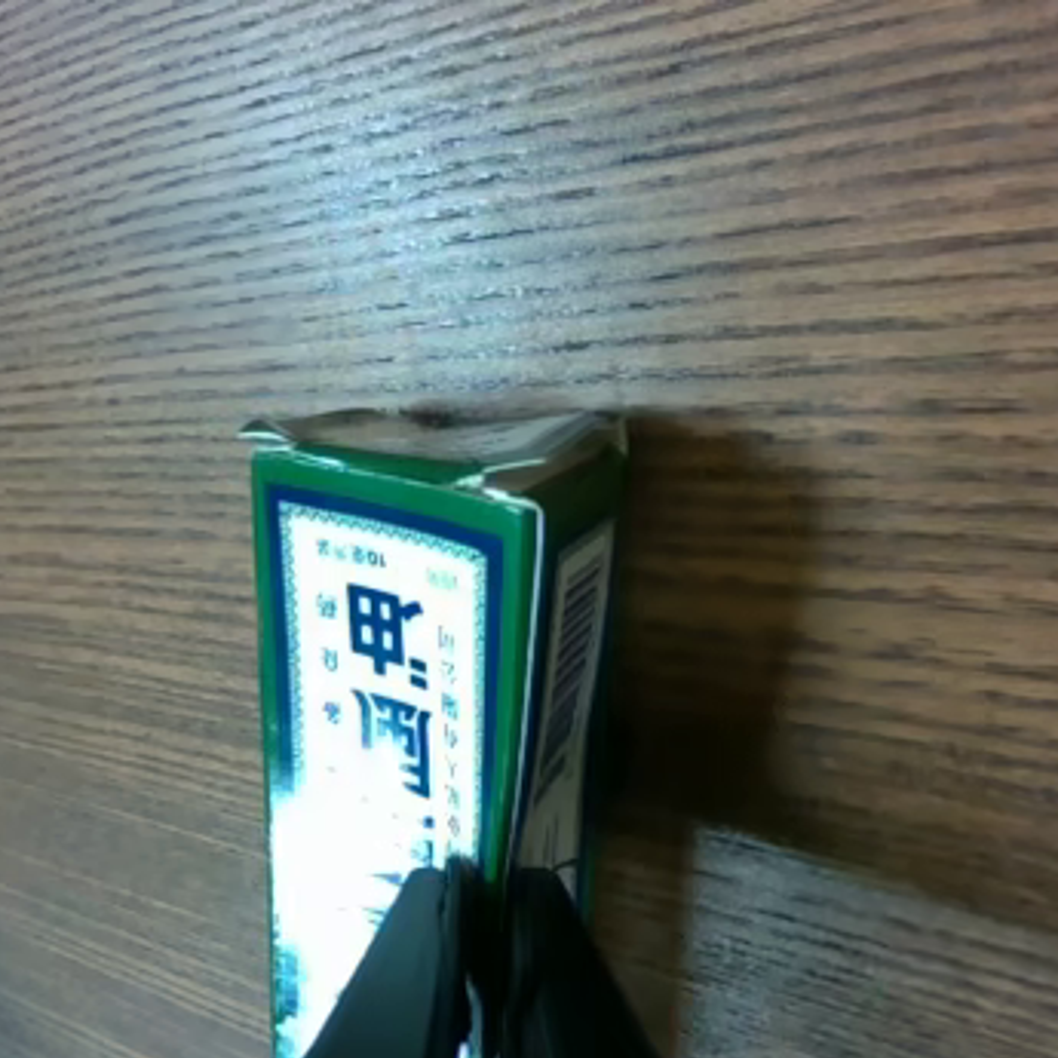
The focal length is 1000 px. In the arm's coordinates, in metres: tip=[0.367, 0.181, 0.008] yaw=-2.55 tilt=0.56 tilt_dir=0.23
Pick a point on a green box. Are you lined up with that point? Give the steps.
Green box: pixel (406, 691)
Spot straight below the gripper: (572, 829)
Gap right in the image ≈ -0.005 m
Gap up in the image ≈ 0.024 m
Image right, in the arm's axes = (cos(yaw), sin(yaw)) = (cos(-2.55), sin(-2.55)) = (-0.830, -0.558)
Image up, in the arm's axes = (-sin(yaw), cos(yaw)) = (0.558, -0.830)
Move = gap right × image right + gap up × image up = -0.005 × (-0.830, -0.558) + 0.024 × (0.558, -0.830) = (0.018, -0.017) m
Target = tip + move = (0.367, 0.181) + (0.018, -0.017) = (0.385, 0.164) m
Length of the move = √(0.018² + (-0.017)²) = 0.025 m
Lined up (within 0.02 m)? 0.025 ≥ 0.02, so no
